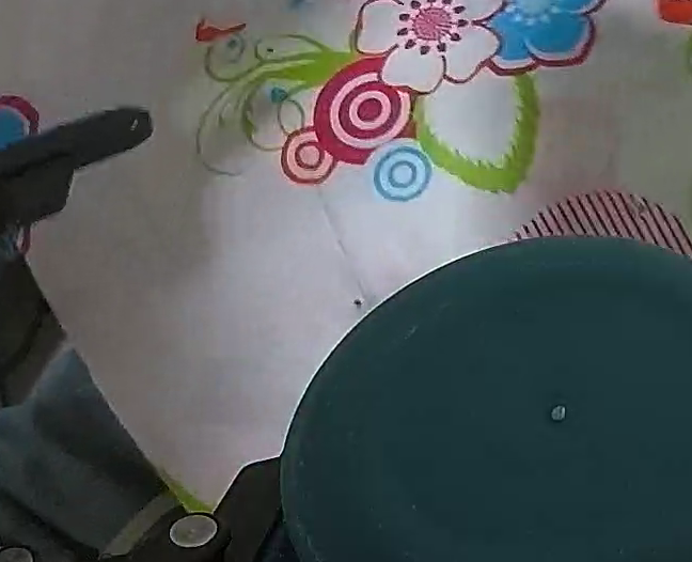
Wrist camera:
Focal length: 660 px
[INFO] the point at x=660, y=278 distance from lens (cm): 8.3
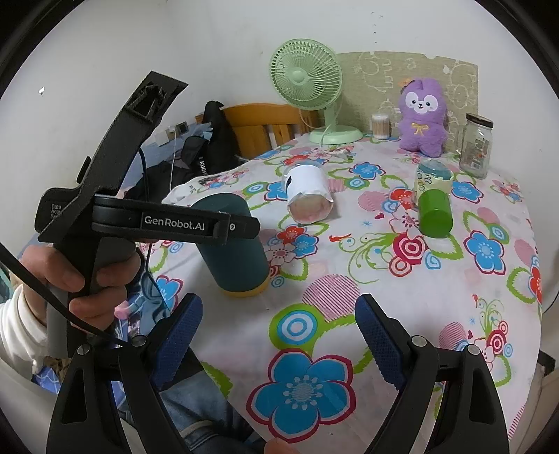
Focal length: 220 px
[INFO] the point at x=243, y=223 distance from lens (cm): 17.2
